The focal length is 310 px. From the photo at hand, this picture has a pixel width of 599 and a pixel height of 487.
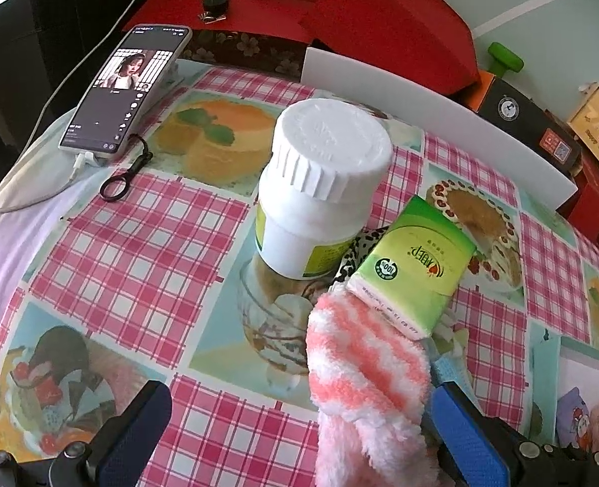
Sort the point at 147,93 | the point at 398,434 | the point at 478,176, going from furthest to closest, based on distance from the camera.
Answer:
the point at 478,176, the point at 147,93, the point at 398,434

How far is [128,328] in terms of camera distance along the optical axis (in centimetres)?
15.7

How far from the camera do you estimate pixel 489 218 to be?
25.5cm

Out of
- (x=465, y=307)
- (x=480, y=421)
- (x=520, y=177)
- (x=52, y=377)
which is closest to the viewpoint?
(x=480, y=421)

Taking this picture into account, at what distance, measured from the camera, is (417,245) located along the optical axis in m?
0.142

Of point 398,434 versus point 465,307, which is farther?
point 465,307

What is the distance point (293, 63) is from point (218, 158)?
0.321 m

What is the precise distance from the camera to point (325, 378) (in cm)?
11.5

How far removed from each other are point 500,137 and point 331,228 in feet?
1.029

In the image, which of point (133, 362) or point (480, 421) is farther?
point (133, 362)

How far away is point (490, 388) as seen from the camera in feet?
0.558

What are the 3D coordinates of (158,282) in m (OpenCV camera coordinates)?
(-0.087, 0.021, 0.176)

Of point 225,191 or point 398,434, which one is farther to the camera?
point 225,191

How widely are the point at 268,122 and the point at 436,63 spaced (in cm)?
20.8

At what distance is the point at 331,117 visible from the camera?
125 millimetres

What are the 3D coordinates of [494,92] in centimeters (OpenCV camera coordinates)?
(22.2, -18.8, 27.7)

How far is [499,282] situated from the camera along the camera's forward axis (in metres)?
0.219

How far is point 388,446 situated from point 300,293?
4.21 inches

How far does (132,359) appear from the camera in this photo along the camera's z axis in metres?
0.149

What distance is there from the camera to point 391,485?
10.6 centimetres

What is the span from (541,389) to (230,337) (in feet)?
0.777

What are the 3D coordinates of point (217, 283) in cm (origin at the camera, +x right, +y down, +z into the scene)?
(-5.0, 2.3, 18.4)

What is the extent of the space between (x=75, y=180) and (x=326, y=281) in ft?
0.731
